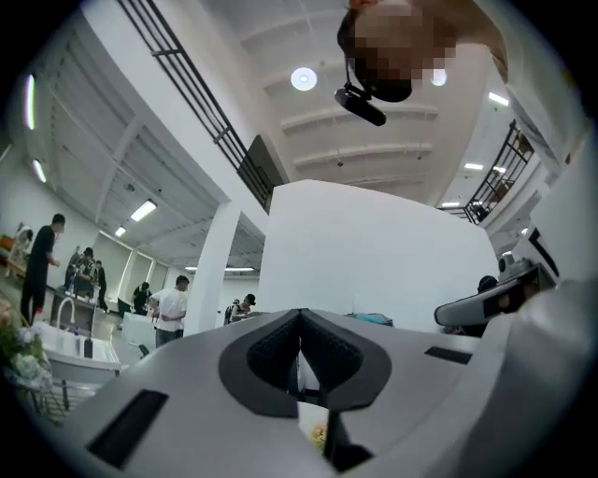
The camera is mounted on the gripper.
How do the spot at pixel (274, 189) and the spot at pixel (282, 231) compare, which is closer to the camera?
(A) the spot at pixel (282, 231)
(B) the spot at pixel (274, 189)
(A)
The spot at pixel (291, 184) nearer to the lens than the spot at pixel (209, 277)?
(A) No
(B) Yes
(A)
please estimate depth for the spot at pixel (367, 180)
(A) 5.53 metres
(B) 25.08 metres
(C) 11.78 metres
(D) 2.60 metres
(A)
